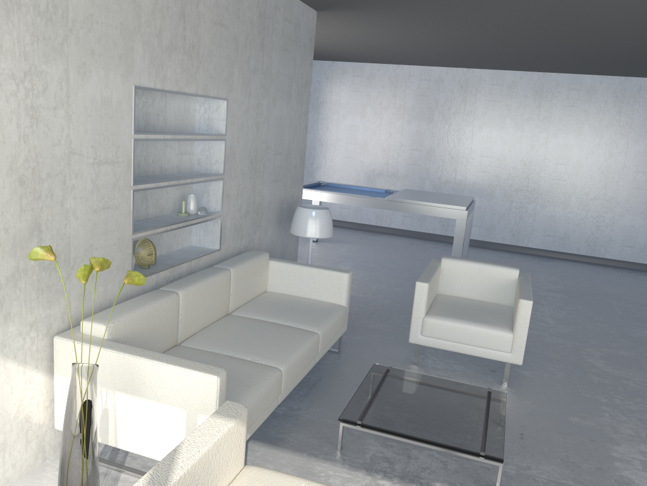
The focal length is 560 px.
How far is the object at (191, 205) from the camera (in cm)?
355.0
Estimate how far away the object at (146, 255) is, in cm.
315.6
